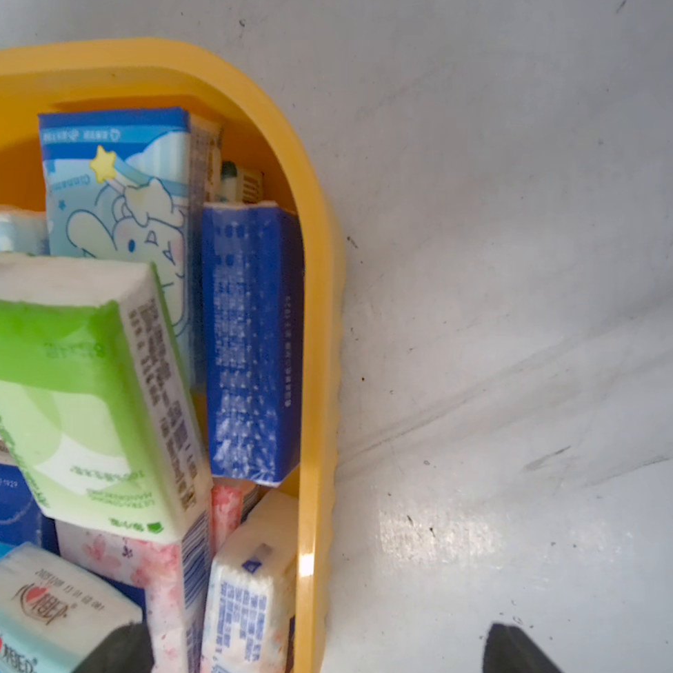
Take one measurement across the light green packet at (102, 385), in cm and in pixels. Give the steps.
True span ≈ 5.3 cm
Edge pixels: (3, 439), (175, 347)
Apparent span = √((175 − 3)² + (439 − 347)²) = 195 px
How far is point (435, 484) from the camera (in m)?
0.178
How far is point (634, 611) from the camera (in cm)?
16.6
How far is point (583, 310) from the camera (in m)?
0.150
